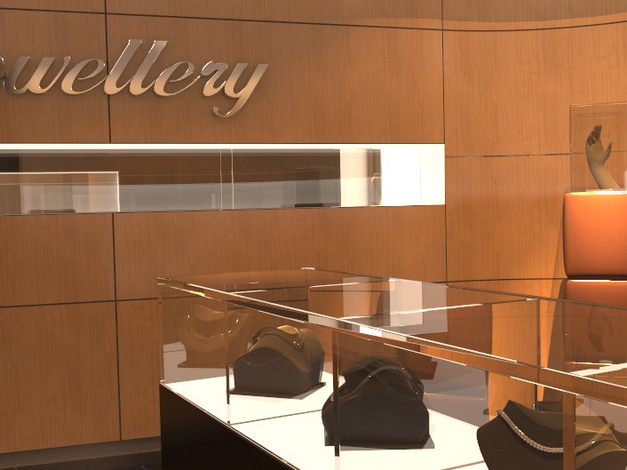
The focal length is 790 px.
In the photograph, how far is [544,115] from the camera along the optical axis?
207 inches

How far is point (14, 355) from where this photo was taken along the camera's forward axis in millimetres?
4470

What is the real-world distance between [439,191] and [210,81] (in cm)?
166

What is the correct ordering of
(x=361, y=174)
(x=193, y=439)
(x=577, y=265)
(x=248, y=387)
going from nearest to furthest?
(x=248, y=387), (x=193, y=439), (x=577, y=265), (x=361, y=174)

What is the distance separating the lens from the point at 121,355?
4.64 m

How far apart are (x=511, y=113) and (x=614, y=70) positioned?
0.70 metres

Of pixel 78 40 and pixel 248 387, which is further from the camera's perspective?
pixel 78 40

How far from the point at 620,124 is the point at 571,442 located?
3687 millimetres

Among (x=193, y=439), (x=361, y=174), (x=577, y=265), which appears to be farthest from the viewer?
(x=361, y=174)

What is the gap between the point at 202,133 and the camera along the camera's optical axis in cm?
475

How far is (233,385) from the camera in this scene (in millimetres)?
2151

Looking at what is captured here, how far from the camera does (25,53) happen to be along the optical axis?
175 inches

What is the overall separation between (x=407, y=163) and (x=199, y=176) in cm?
136

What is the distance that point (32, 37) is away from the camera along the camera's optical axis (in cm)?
445

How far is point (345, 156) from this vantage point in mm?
5018

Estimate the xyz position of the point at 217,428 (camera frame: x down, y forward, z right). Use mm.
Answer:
(555, 2256, -276)

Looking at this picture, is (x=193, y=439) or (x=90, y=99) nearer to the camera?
(x=193, y=439)

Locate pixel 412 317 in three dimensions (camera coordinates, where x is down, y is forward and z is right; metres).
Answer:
(0.17, 1.63, 0.20)

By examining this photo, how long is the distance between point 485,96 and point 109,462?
10.9 ft

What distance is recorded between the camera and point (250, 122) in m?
4.83

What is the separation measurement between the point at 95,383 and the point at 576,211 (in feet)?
9.64

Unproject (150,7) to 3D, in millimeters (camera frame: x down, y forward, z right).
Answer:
(-1333, 4636, -955)
